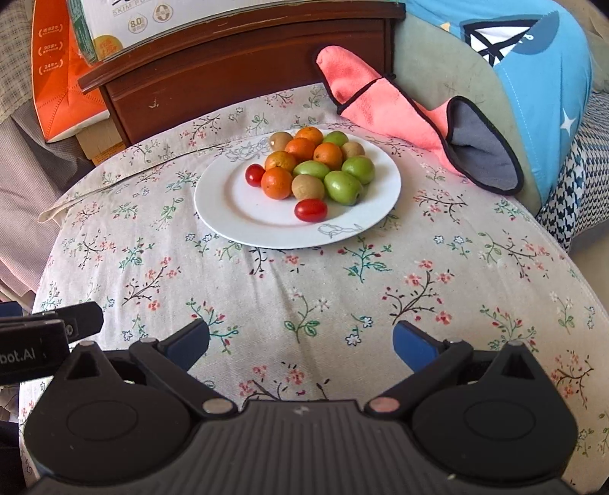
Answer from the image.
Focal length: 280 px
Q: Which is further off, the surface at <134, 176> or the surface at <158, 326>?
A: surface at <134, 176>
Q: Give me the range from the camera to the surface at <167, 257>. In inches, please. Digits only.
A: 10
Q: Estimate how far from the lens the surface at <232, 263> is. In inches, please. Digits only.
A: 9
